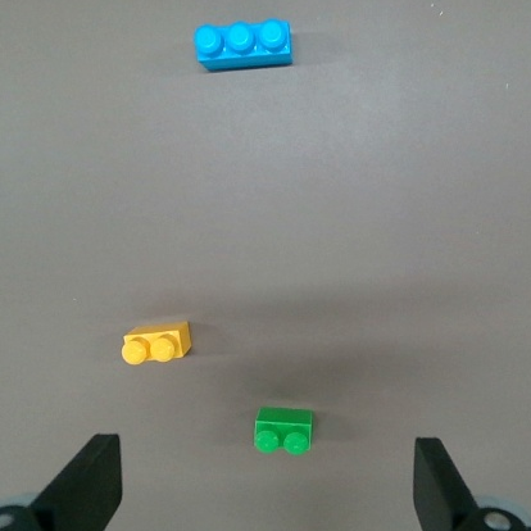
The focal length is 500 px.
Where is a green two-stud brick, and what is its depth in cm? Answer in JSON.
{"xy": [284, 430], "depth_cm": 54.4}
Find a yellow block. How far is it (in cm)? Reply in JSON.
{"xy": [157, 344], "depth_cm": 52.3}
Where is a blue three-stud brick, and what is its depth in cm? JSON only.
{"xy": [243, 44], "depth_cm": 48.1}
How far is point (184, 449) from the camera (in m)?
0.595
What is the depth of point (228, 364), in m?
0.577
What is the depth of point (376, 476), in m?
0.591
